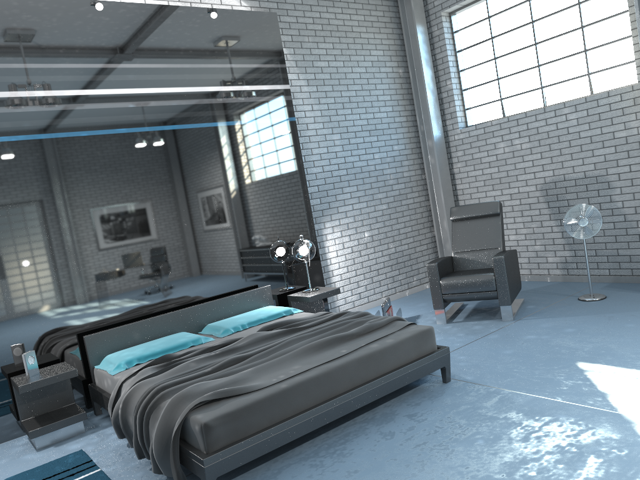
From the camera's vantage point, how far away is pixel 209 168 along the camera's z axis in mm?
5458

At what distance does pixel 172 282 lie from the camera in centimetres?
518

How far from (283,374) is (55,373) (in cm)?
193

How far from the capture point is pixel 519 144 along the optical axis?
6557mm

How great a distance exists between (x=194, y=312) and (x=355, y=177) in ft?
8.83

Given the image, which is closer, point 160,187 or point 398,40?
point 160,187

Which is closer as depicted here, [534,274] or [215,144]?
[215,144]

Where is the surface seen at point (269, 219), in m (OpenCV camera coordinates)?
(-0.54, -0.22, 5.83)

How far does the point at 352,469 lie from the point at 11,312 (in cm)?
305

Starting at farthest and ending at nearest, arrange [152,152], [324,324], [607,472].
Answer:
1. [152,152]
2. [324,324]
3. [607,472]

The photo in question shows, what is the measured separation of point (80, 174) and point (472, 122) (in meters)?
4.86

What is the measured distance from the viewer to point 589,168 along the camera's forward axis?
595 centimetres

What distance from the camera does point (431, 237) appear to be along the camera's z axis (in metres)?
7.53

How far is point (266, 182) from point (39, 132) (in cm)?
218

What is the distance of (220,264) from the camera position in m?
5.48

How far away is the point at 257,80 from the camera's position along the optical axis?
19.1ft

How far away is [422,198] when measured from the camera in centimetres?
745

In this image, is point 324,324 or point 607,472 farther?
point 324,324

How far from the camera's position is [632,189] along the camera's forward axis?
18.5 feet

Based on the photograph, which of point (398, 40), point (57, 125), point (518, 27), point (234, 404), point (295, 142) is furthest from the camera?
point (398, 40)

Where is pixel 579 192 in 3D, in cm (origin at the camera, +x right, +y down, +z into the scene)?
(285, -52, 608)

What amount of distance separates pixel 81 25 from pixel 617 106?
5166 millimetres

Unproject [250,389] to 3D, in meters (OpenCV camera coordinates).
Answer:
(-0.40, 0.86, 3.17)
